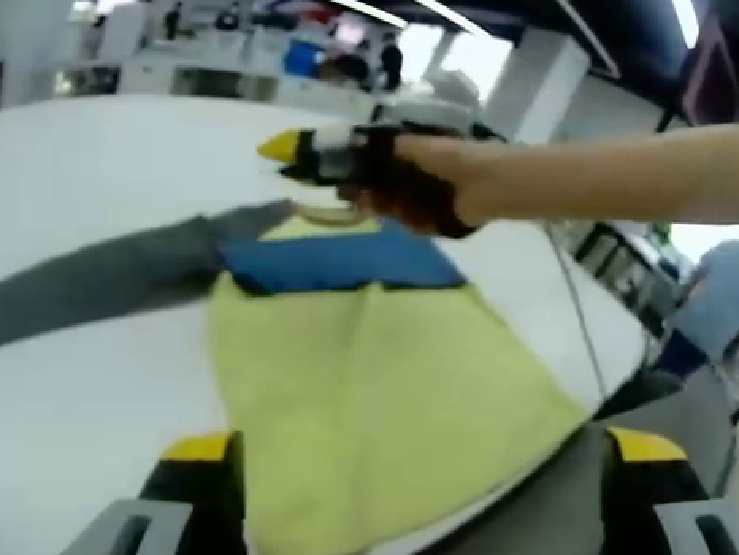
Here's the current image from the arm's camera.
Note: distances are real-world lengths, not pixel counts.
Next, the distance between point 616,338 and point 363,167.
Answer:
approximately 56 cm
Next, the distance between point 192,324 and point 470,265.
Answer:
approximately 42 cm
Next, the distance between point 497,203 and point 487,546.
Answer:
approximately 26 cm
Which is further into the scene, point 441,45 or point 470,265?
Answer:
point 441,45
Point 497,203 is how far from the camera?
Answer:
approximately 24 cm
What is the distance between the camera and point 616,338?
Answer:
approximately 51 cm
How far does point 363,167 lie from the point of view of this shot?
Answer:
approximately 27 cm
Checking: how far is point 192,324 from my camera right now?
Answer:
approximately 26 cm
